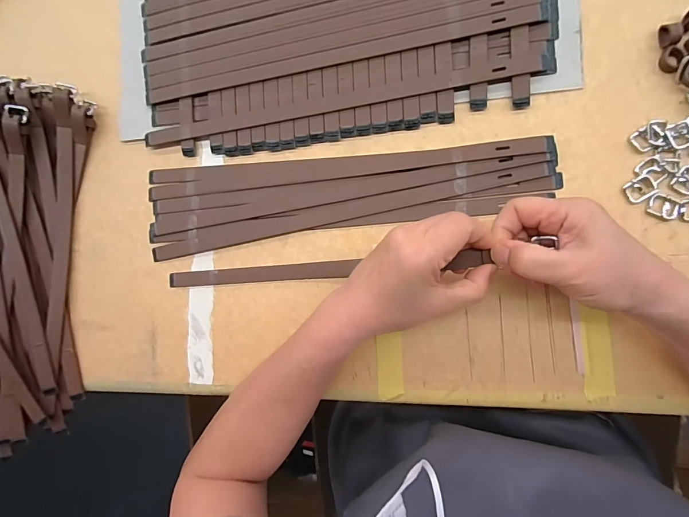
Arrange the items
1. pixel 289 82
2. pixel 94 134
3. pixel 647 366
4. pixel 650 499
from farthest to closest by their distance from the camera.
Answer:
pixel 94 134 > pixel 289 82 > pixel 647 366 > pixel 650 499

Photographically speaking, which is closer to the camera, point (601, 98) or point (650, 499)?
point (650, 499)

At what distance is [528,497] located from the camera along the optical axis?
0.25 metres

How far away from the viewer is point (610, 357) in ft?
1.02

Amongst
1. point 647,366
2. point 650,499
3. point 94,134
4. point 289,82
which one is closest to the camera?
point 650,499

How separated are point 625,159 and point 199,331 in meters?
0.44

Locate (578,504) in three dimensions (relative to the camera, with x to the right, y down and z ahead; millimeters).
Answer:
(151, 159, 238)

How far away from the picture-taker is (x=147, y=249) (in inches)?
15.90

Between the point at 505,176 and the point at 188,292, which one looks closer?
the point at 505,176

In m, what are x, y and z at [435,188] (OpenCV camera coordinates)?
(0.086, -0.066, 0.347)

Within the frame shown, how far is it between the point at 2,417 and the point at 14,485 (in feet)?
4.69

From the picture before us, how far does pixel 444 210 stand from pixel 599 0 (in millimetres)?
229

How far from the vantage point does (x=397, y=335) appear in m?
0.35

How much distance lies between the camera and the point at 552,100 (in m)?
0.34

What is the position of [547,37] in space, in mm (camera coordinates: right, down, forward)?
(184, -200, 333)

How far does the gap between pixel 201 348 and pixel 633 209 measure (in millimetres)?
428

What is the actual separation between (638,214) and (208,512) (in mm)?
438

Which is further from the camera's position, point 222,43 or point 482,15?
point 222,43

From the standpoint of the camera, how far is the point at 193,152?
1.310ft

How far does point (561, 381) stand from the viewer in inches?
12.53

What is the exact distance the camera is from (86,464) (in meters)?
1.53

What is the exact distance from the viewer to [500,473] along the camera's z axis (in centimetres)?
26.4

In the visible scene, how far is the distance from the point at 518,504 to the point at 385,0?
1.420ft
